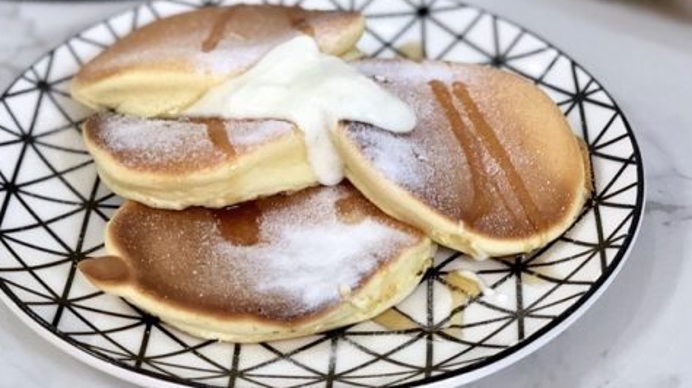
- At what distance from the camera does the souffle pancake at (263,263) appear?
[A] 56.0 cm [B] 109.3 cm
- A
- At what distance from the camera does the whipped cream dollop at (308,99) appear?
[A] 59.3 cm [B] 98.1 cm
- A
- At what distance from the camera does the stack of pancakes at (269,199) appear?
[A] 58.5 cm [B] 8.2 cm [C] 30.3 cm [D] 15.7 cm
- A
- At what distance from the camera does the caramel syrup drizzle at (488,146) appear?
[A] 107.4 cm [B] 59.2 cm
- B
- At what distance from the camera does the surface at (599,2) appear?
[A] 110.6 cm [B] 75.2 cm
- B
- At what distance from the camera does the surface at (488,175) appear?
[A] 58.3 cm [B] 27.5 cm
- A
